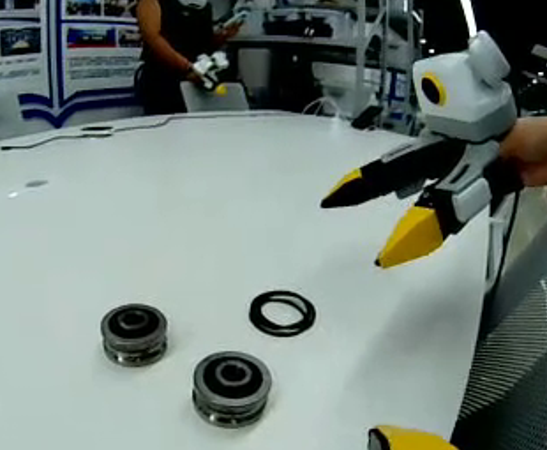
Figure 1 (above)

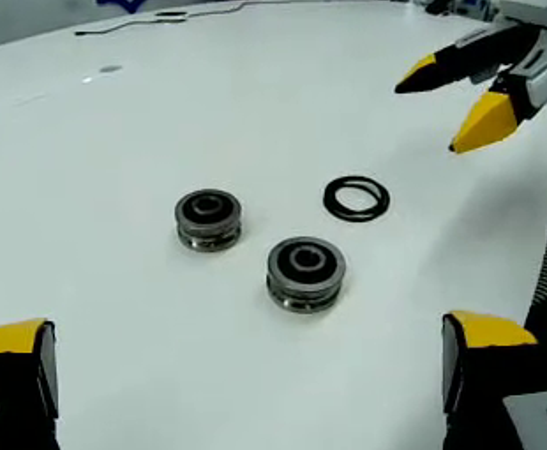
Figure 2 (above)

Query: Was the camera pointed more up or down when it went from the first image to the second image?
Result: Down.
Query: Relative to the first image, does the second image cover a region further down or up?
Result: Down.
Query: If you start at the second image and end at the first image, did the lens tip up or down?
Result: Up.
